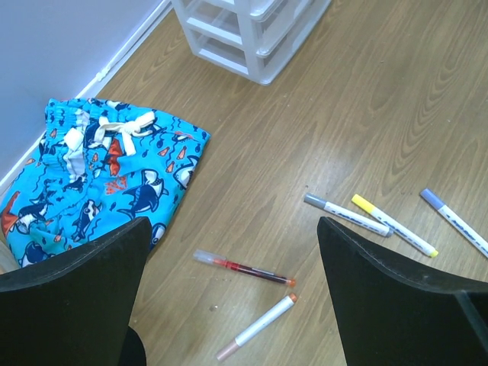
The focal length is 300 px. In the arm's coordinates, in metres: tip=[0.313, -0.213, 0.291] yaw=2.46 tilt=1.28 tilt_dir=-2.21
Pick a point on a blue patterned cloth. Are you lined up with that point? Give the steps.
Blue patterned cloth: at (112, 163)
Where the gripper would land if it went straight down: (272, 278)
Gap right in the picture ≈ -0.234 m
Gap up in the picture ≈ 0.168 m
Picture right, in the arm's axes = (cos(yaw), sin(yaw)) = (cos(2.46), sin(2.46)) = (-0.777, 0.630)
Picture up, in the arm's axes = (-sin(yaw), cos(yaw)) = (-0.630, -0.777)
Move = gap right * picture right + gap up * picture up = -0.234 * (-0.777, 0.630) + 0.168 * (-0.630, -0.777) = (0.076, -0.278) m
New position = tip + move = (0.313, -0.213) + (0.076, -0.278) = (0.389, -0.491) m
Distance to move = sqrt(0.076^2 + (-0.278)^2) = 0.288 m
Lined up (within 0.02 m)? 0.288 >= 0.02, so no
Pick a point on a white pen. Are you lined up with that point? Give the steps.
White pen: at (316, 201)
Where the gripper would land if it went straight down: (272, 278)
Gap right in the picture ≈ 0.065 m
Gap up in the picture ≈ 0.101 m
Picture right, in the arm's axes = (cos(yaw), sin(yaw)) = (cos(2.46), sin(2.46)) = (-0.777, 0.630)
Picture up, in the arm's axes = (-sin(yaw), cos(yaw)) = (-0.630, -0.777)
Move = gap right * picture right + gap up * picture up = 0.065 * (-0.777, 0.630) + 0.101 * (-0.630, -0.777) = (-0.114, -0.038) m
New position = tip + move = (0.313, -0.213) + (-0.114, -0.038) = (0.199, -0.251) m
Distance to move = sqrt((-0.114)^2 + (-0.038)^2) = 0.120 m
Lined up (within 0.02 m)? 0.120 >= 0.02, so no
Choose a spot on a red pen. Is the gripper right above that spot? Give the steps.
Red pen: at (202, 255)
Where the gripper would land if it went straight down: (272, 278)
Gap right in the picture ≈ -0.095 m
Gap up in the picture ≈ 0.032 m
Picture right, in the arm's axes = (cos(yaw), sin(yaw)) = (cos(2.46), sin(2.46)) = (-0.777, 0.630)
Picture up, in the arm's axes = (-sin(yaw), cos(yaw)) = (-0.630, -0.777)
Move = gap right * picture right + gap up * picture up = -0.095 * (-0.777, 0.630) + 0.032 * (-0.630, -0.777) = (0.054, -0.085) m
New position = tip + move = (0.313, -0.213) + (0.054, -0.085) = (0.367, -0.298) m
Distance to move = sqrt(0.054^2 + (-0.085)^2) = 0.101 m
Lined up (within 0.02 m)? 0.101 >= 0.02, so no
